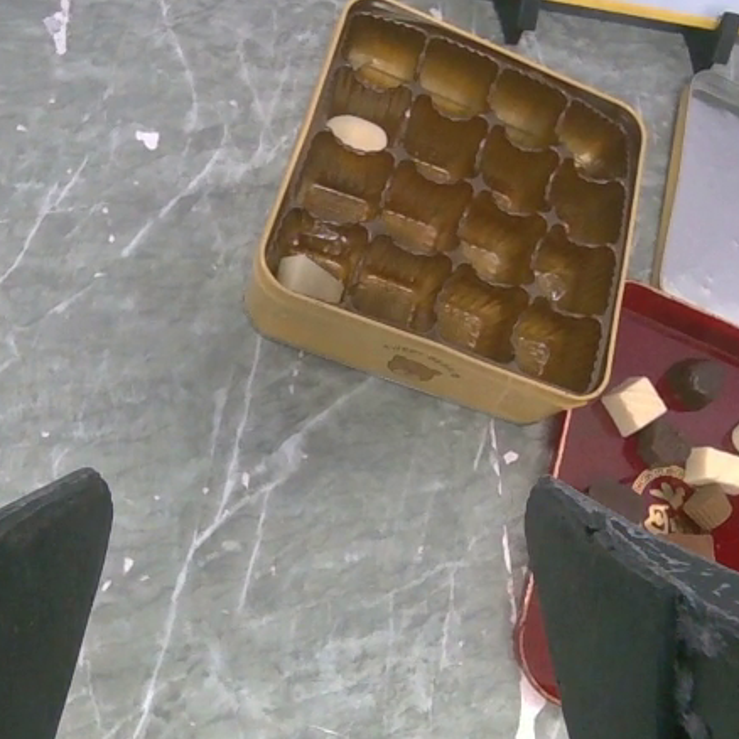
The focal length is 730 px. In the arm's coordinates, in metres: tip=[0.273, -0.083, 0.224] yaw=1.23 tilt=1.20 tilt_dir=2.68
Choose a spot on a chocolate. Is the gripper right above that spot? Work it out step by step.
Chocolate: at (695, 377)
Where the gripper would land: (197, 562)
Gap right in the picture ≈ 0.273 m
Gap up in the picture ≈ 0.112 m
Picture right, in the arm's axes = (cos(yaw), sin(yaw)) = (cos(1.23), sin(1.23)) = (0.334, 0.942)
Picture up, in the arm's axes = (-sin(yaw), cos(yaw)) = (-0.942, 0.334)
Move = gap right × picture right + gap up × picture up = 0.273 × (0.334, 0.942) + 0.112 × (-0.942, 0.334) = (-0.014, 0.295) m
New position = tip + move = (0.273, -0.083) + (-0.014, 0.295) = (0.259, 0.212) m
Distance to move = √((-0.014)² + 0.295²) = 0.295 m
Lined up (within 0.02 m)? 0.295 ≥ 0.02, so no
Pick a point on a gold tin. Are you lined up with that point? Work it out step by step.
Gold tin: at (468, 225)
Where the gripper would land: (197, 562)
Gap right in the picture ≈ 0.121 m
Gap up in the picture ≈ 0.171 m
Picture right, in the arm's axes = (cos(yaw), sin(yaw)) = (cos(1.23), sin(1.23)) = (0.334, 0.942)
Picture up, in the arm's axes = (-sin(yaw), cos(yaw)) = (-0.942, 0.334)
Move = gap right × picture right + gap up × picture up = 0.121 × (0.334, 0.942) + 0.171 × (-0.942, 0.334) = (-0.121, 0.171) m
New position = tip + move = (0.273, -0.083) + (-0.121, 0.171) = (0.152, 0.088) m
Distance to move = √((-0.121)² + 0.171²) = 0.209 m
Lined up (within 0.02 m)? 0.209 ≥ 0.02, so no
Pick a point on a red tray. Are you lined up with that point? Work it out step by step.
Red tray: at (670, 334)
Where the gripper would land: (197, 562)
Gap right in the picture ≈ 0.274 m
Gap up in the picture ≈ 0.144 m
Picture right, in the arm's axes = (cos(yaw), sin(yaw)) = (cos(1.23), sin(1.23)) = (0.334, 0.942)
Picture up, in the arm's axes = (-sin(yaw), cos(yaw)) = (-0.942, 0.334)
Move = gap right × picture right + gap up × picture up = 0.274 × (0.334, 0.942) + 0.144 × (-0.942, 0.334) = (-0.044, 0.306) m
New position = tip + move = (0.273, -0.083) + (-0.044, 0.306) = (0.229, 0.223) m
Distance to move = √((-0.044)² + 0.306²) = 0.309 m
Lined up (within 0.02 m)? 0.309 ≥ 0.02, so no
